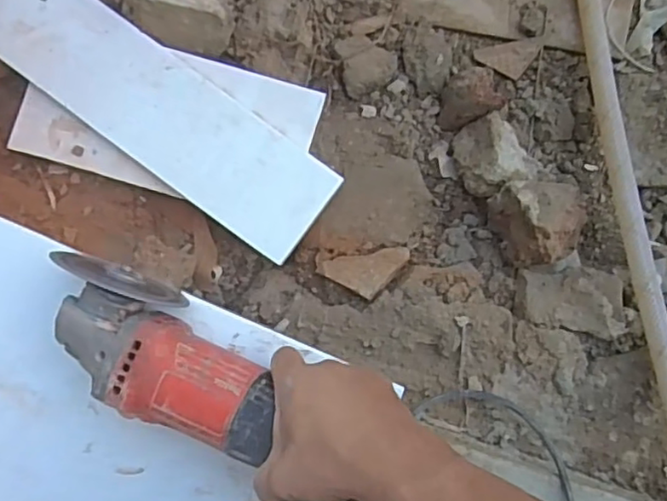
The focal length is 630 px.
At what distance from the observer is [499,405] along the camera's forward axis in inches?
19.95

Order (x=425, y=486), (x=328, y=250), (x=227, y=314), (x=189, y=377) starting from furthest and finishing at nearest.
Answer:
(x=328, y=250) → (x=227, y=314) → (x=189, y=377) → (x=425, y=486)

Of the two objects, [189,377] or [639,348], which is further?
[639,348]

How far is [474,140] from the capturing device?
58.2 centimetres

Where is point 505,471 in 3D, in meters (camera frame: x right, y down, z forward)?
(0.134, 0.171, 0.467)

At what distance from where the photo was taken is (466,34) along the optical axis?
61.6cm

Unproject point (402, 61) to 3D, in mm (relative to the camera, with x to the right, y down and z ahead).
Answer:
(71, -184, 607)

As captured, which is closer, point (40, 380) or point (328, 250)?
point (40, 380)

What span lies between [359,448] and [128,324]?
0.18 meters

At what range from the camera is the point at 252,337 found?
0.49 m

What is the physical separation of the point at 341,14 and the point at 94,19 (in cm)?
22.4

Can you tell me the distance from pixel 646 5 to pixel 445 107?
231 millimetres

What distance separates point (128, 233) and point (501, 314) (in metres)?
0.34

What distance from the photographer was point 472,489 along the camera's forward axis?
0.32 m

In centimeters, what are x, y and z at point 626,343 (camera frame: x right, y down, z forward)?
(26.2, 8.3, 52.7)

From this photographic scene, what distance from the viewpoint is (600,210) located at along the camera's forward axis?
1.938 feet

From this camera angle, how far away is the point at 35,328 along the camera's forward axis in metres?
0.51

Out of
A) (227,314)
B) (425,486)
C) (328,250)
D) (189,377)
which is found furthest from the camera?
(328,250)

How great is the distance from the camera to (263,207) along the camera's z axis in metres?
0.56

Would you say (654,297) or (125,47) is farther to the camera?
(125,47)

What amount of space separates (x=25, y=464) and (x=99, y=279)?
0.547ft

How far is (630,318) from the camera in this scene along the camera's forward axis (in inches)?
21.13

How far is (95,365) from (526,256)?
0.35 m
